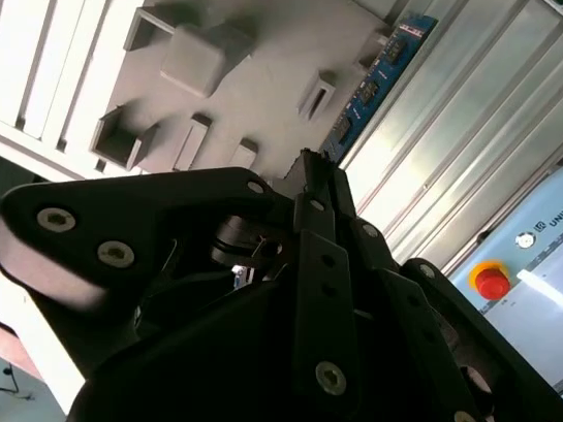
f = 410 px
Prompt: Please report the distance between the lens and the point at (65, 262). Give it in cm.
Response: 6.9 centimetres

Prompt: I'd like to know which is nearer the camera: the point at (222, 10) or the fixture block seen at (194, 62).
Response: the fixture block seen at (194, 62)

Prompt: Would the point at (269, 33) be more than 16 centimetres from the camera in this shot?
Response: yes

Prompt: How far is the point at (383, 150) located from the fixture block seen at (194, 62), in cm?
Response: 21.6 centimetres

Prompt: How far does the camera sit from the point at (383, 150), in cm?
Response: 37.2 centimetres

